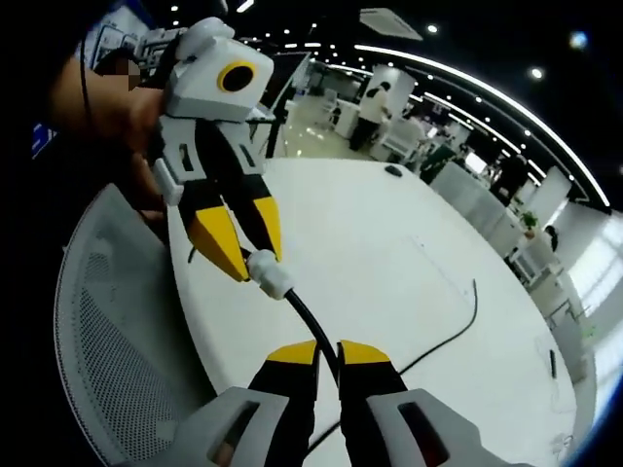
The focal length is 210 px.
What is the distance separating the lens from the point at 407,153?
2.610 metres

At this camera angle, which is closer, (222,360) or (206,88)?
(206,88)

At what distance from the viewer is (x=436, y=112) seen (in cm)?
252.5

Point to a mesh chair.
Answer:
[118,322]

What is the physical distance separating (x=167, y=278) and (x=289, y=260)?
22.9cm

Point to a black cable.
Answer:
(311,324)

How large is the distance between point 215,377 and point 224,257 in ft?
0.684

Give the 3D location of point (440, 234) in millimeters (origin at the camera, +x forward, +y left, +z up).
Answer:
(659, -433, 26)

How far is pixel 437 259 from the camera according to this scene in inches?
21.40

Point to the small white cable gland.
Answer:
[268,275]

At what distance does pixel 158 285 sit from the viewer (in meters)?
0.250

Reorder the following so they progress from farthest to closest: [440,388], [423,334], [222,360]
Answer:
[423,334] → [440,388] → [222,360]

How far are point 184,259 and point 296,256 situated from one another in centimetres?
21.2

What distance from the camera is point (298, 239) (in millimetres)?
425

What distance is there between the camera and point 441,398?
24.5 centimetres

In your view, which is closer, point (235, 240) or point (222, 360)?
point (235, 240)

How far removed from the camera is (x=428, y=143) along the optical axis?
302.8 cm

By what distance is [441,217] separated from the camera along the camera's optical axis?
0.780 m

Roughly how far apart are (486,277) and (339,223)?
1.974 ft

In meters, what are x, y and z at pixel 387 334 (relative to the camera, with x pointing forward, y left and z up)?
(0.326, -0.119, -0.163)
